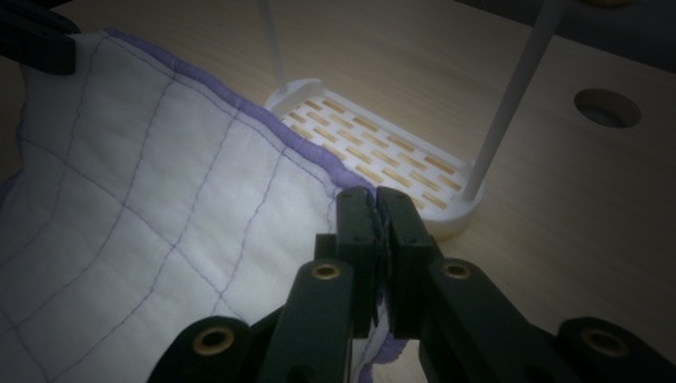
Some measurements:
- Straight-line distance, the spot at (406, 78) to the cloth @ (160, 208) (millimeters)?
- 227 millimeters
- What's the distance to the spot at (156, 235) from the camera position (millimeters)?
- 196 millimeters
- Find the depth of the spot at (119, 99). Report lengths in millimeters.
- 188 millimeters
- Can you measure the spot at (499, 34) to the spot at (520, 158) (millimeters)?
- 170 millimeters
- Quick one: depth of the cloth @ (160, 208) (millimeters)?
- 194 millimeters
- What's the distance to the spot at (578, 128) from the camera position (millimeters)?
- 268 millimeters
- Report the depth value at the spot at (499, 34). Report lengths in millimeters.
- 348 millimeters
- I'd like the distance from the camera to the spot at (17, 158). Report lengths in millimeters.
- 267 millimeters
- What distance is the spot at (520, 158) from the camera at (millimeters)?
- 251 millimeters
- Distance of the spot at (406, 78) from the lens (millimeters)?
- 309 millimeters
